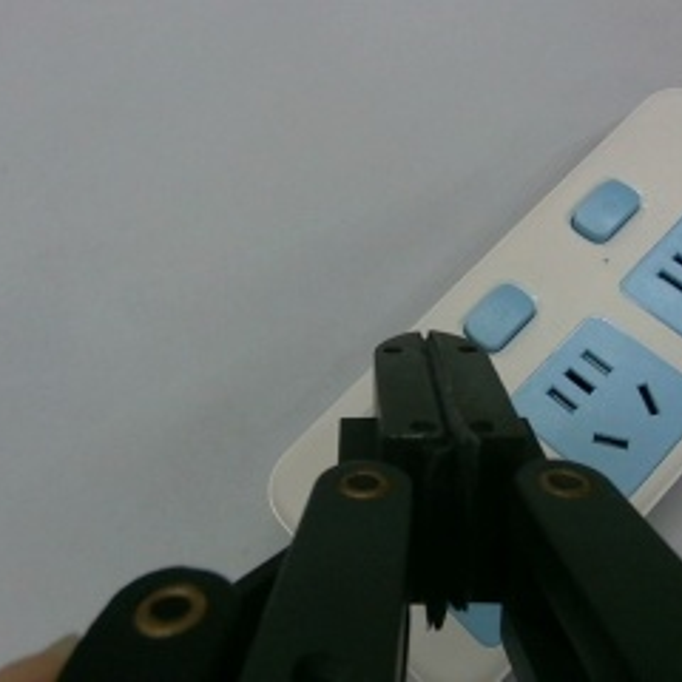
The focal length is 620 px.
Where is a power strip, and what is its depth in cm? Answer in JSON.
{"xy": [629, 325], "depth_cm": 15.3}
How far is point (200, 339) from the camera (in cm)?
20.9
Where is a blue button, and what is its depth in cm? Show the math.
Location: (504, 316)
Edge pixels: (481, 299), (515, 333)
Span in pixels = sqrt((515 - 481)**2 + (333 - 299)**2) = 48 px
Real span ~ 1.3 cm
Depth = focal length * real span / span in pixels = 620 * 1.3 / 48 = 16.8 cm
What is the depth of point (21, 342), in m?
0.222
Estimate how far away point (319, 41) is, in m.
0.256
